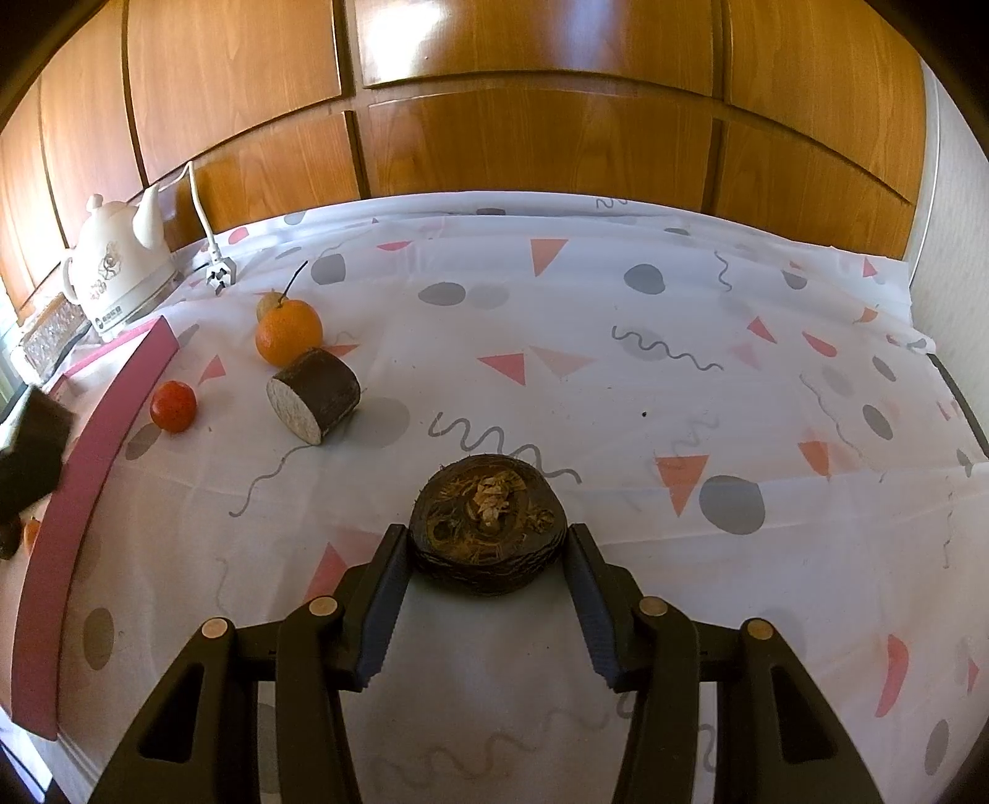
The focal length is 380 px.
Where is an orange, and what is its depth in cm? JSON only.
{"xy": [290, 330], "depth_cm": 17.9}
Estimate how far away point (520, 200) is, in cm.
33.2
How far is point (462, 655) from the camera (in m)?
0.096
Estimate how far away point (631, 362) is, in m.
0.184
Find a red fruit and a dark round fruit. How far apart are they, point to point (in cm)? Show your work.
Red fruit: at (173, 400), depth ≈ 15.2 cm
Dark round fruit: at (489, 523), depth ≈ 10.3 cm
Gap in the image plane ≈ 17.3 cm
Depth gap = 15.2 - 10.3 = 4.9 cm
Distance = √(gap in the image plane² + depth gap²) = √(17.3² + 4.9²) = 18.0 cm
